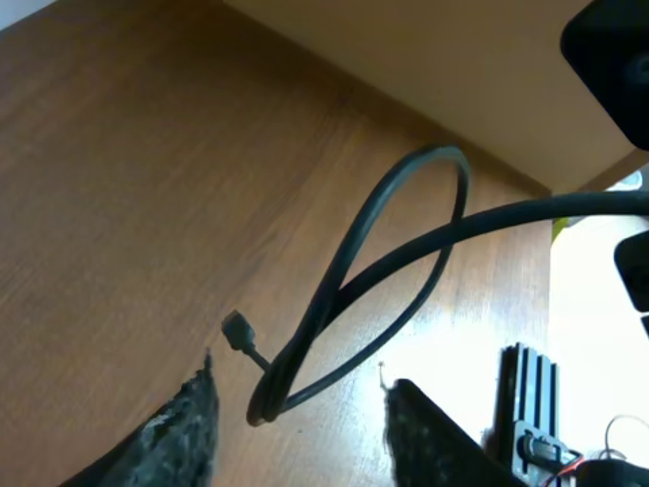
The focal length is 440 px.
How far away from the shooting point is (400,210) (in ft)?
2.03

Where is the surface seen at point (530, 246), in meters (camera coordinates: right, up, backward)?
(0.317, -0.005, -0.683)

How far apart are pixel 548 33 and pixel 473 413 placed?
0.51m

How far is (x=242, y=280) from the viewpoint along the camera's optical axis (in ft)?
1.55

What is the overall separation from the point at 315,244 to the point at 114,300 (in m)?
0.23

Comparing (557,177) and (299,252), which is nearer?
(299,252)

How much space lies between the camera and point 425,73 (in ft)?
2.33

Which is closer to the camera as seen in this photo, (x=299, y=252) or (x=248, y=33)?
(x=299, y=252)

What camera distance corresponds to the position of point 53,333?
0.38m

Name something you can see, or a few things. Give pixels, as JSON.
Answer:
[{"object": "thin black cord", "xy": [582, 207]}]

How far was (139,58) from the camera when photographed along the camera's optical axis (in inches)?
23.49

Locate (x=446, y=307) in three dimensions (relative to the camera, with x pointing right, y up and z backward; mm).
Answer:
(153, -81, -555)

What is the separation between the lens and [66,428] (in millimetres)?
345

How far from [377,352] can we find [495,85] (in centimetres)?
46.3

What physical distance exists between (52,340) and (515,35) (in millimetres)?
681

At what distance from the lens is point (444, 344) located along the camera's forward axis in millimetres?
525

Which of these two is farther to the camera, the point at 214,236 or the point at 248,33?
the point at 248,33

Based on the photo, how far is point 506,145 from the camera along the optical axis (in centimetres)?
74.9
